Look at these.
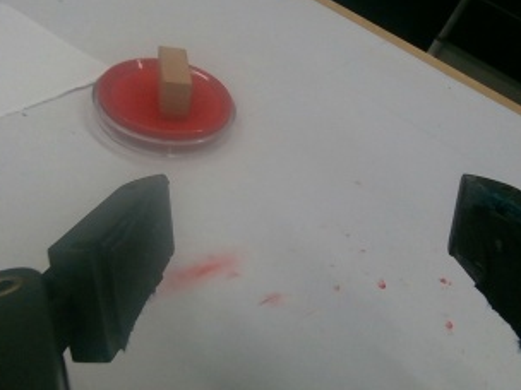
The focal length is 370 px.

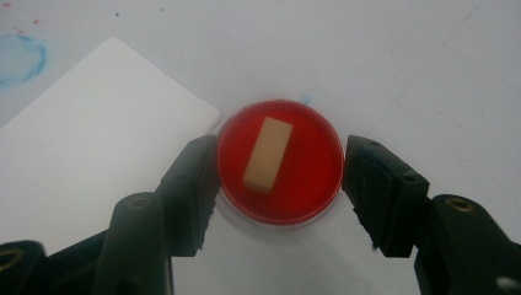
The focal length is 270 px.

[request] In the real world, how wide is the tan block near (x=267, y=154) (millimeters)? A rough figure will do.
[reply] 16 mm
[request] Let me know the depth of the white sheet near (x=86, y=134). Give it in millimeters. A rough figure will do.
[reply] 172 mm
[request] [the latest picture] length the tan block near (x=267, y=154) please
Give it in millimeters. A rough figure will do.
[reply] 38 mm
